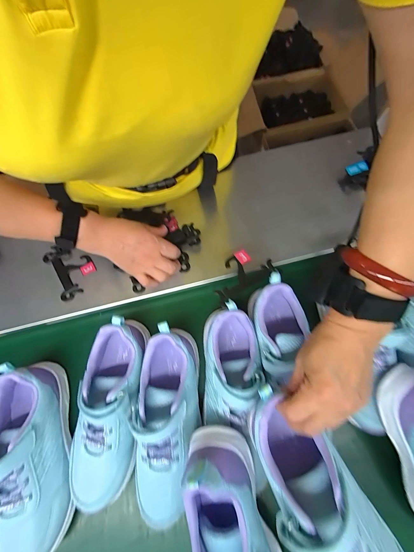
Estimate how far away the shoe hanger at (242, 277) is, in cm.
36.8
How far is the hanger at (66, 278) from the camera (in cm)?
43.6
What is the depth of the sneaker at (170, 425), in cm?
32.9
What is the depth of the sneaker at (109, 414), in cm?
33.4
